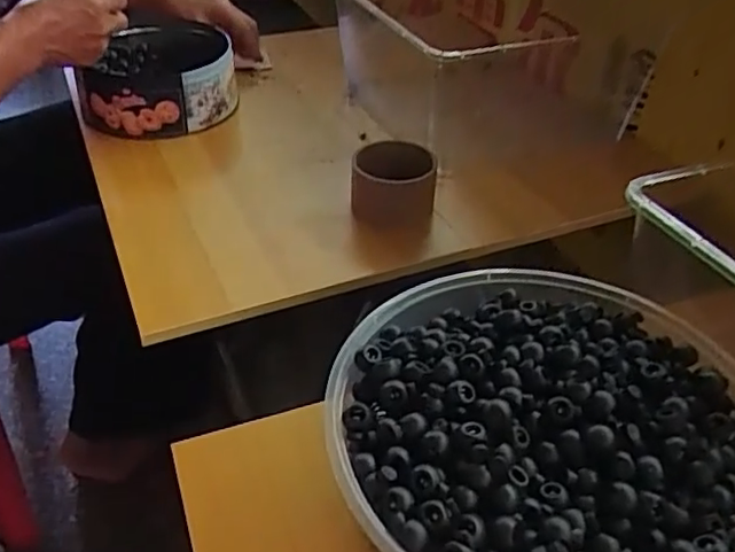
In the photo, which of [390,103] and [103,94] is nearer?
[103,94]

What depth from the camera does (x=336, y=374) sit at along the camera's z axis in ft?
1.215

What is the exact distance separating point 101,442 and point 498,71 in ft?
2.682

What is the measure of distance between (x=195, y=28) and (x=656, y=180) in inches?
27.29

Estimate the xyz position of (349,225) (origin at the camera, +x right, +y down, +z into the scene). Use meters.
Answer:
(-0.019, -0.051, 0.690)

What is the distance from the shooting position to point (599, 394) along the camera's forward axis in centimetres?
36.3

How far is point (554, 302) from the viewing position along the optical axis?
17.87 inches

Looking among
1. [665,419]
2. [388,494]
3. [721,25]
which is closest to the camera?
[388,494]

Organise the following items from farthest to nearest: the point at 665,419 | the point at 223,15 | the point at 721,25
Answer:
the point at 223,15 > the point at 721,25 > the point at 665,419

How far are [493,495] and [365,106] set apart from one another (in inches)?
28.07

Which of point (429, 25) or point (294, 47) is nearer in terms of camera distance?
point (294, 47)

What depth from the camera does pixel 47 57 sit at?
0.717 meters

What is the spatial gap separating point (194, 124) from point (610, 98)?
0.527m

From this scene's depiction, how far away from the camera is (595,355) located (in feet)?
1.295

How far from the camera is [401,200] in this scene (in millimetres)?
665

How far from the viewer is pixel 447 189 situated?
0.748 m

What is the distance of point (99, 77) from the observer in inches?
31.05

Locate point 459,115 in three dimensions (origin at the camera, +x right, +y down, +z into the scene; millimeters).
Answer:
(117, -206, 873)

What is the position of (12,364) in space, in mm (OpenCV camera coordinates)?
(-683, 170, 1305)

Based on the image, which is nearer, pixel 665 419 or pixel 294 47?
pixel 665 419

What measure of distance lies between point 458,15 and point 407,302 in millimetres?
907

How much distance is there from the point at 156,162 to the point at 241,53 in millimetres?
247

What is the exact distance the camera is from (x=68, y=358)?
1.325 m
